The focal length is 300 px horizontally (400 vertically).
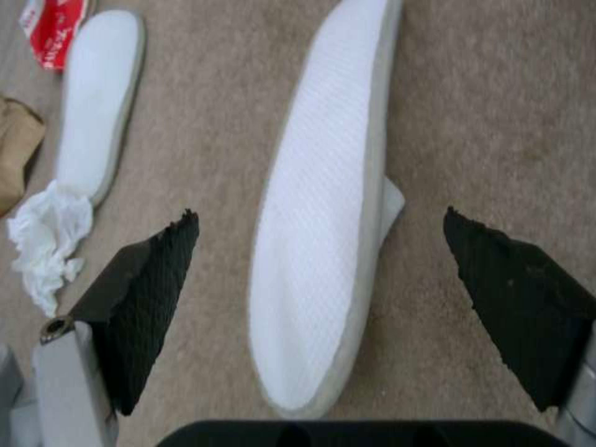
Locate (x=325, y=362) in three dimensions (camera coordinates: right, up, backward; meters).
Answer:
(0.013, -0.054, -0.155)

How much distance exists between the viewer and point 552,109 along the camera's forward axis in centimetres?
18.3

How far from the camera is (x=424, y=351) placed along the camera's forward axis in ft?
0.57

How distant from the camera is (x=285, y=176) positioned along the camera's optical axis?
21.0 centimetres

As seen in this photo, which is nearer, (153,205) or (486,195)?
(486,195)

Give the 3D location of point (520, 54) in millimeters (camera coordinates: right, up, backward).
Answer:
(148, 85, -201)

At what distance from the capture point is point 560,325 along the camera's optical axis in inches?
2.88

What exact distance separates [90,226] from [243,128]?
21.5 cm

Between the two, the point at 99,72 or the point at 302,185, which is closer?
the point at 302,185

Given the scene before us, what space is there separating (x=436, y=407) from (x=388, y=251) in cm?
7.3

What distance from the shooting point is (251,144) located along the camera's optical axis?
0.29m

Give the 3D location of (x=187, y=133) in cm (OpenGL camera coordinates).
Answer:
(-12.4, 7.5, -33.4)

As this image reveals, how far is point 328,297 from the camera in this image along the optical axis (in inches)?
6.31

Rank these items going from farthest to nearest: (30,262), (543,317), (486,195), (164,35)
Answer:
(164,35), (30,262), (486,195), (543,317)

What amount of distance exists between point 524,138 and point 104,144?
42.4cm

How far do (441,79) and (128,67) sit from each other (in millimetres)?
397

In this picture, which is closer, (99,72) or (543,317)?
(543,317)

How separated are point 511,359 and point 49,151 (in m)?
0.61

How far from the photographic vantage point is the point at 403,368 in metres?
0.18

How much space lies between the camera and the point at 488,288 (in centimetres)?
9.8

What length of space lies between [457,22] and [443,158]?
0.09 m

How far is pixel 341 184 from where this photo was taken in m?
0.17

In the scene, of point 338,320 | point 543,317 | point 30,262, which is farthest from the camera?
point 30,262
